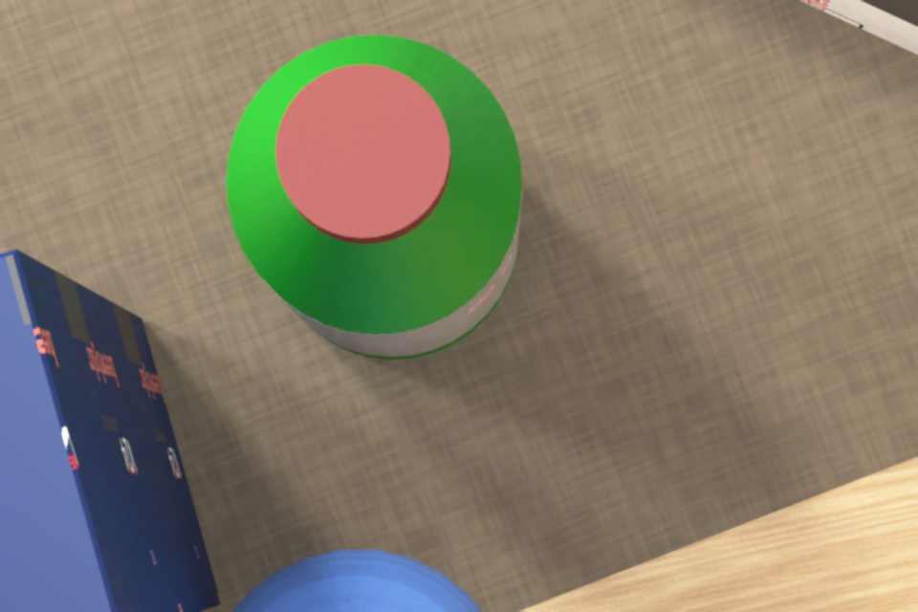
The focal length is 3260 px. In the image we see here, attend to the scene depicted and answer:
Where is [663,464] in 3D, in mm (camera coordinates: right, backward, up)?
(45, -727, -35)

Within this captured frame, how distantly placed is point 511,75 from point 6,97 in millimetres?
114

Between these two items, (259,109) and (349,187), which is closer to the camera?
(349,187)

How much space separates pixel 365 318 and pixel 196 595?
96 mm

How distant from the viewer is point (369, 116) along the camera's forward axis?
0.56 meters

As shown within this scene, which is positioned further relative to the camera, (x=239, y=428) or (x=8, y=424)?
(x=239, y=428)

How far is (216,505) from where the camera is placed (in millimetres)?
727

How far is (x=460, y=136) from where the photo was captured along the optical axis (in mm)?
589

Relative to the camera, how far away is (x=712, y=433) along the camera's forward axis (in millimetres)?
727

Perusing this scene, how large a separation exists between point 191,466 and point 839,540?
5.71 inches

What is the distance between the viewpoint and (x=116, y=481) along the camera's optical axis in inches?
23.12

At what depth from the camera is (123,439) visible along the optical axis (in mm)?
620

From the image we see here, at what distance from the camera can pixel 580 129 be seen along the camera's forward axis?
0.73 m

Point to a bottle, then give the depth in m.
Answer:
[379, 194], 0.560 m

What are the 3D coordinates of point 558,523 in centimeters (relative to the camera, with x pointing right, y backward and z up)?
(2.2, -72.6, -4.8)

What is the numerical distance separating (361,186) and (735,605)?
0.20 m

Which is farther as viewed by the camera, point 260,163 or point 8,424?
point 260,163

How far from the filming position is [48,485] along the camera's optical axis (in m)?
0.54
